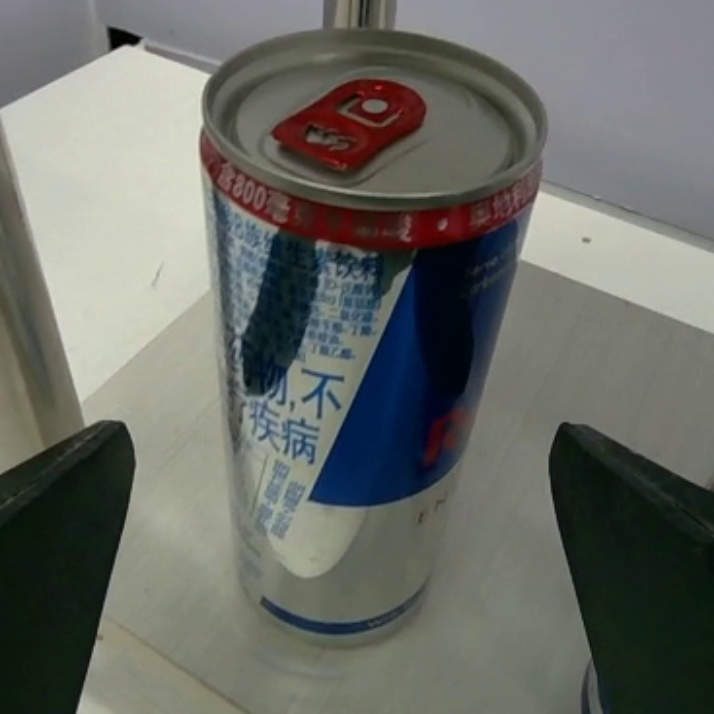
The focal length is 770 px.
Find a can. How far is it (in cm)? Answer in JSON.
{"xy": [372, 154], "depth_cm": 10.0}
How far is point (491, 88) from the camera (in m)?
0.11
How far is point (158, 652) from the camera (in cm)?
18.5
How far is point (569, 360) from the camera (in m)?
0.26
